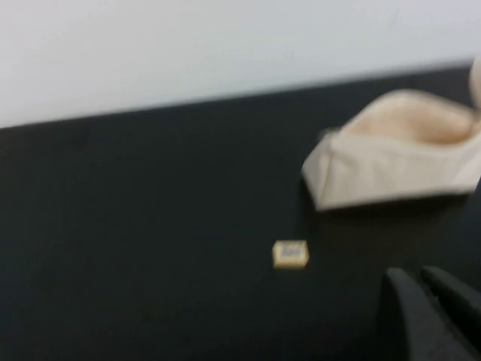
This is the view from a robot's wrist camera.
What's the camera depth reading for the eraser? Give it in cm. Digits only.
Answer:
46.2
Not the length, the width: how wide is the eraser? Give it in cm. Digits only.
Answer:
3.6
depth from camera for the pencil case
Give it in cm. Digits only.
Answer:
45.5
